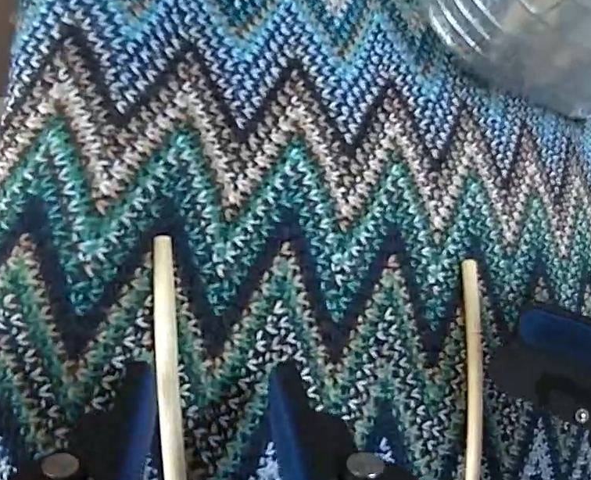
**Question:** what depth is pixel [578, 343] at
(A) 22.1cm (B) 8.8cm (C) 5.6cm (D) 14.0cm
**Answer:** (D)

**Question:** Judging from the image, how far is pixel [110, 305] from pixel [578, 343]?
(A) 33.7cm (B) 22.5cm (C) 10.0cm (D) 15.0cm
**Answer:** (D)

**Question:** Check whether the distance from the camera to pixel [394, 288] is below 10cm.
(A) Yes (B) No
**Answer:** (B)

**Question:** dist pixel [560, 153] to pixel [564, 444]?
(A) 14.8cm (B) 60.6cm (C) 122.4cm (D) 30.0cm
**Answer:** (A)

